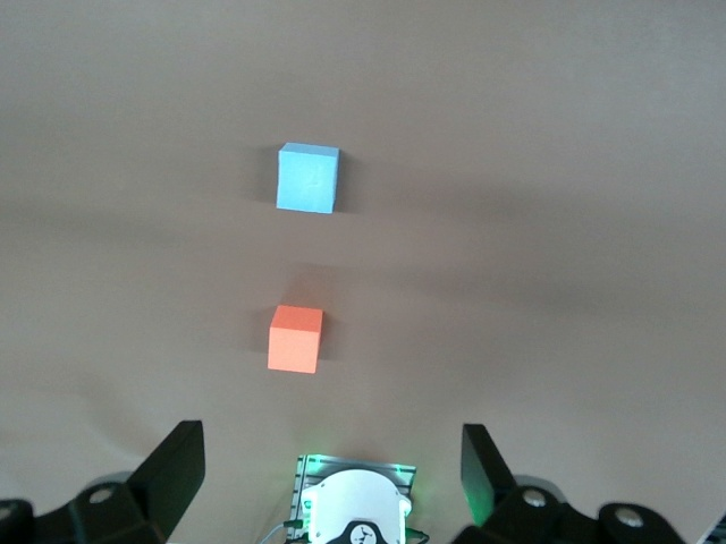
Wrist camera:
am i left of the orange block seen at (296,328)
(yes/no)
No.

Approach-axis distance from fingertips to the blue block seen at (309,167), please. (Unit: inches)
12.1

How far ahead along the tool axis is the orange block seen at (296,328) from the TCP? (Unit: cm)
37.9

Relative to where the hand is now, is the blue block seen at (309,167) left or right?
left

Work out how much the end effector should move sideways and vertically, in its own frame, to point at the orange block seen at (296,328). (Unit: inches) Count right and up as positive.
(-2.8, -2.0)

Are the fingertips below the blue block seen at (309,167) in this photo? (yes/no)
Yes.

